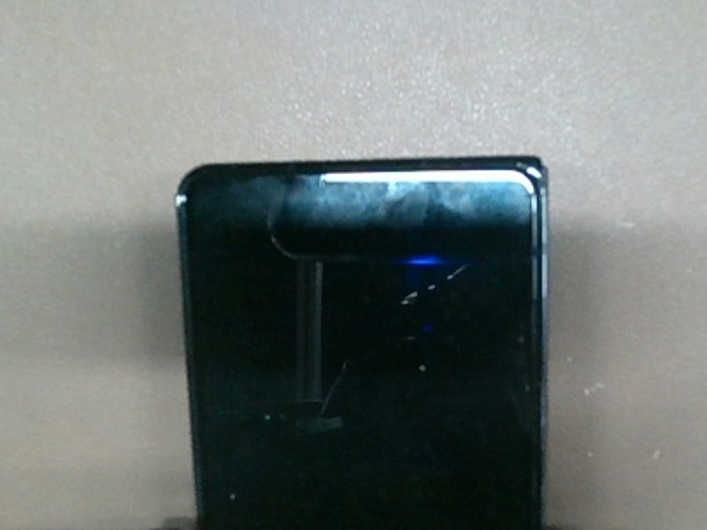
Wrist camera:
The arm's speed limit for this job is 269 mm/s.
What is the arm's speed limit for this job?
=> 269 mm/s
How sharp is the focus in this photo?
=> Soft and slightly blurry
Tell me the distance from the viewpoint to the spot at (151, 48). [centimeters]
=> 14.4
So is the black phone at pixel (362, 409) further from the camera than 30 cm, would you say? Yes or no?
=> No
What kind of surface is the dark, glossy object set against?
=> It is set against a plain greyish-brown surface.
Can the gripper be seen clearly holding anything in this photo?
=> No, nothing can be seen clearly held by a gripper.
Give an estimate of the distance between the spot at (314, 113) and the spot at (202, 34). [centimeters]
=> 2.7
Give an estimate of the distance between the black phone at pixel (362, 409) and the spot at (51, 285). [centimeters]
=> 7.2
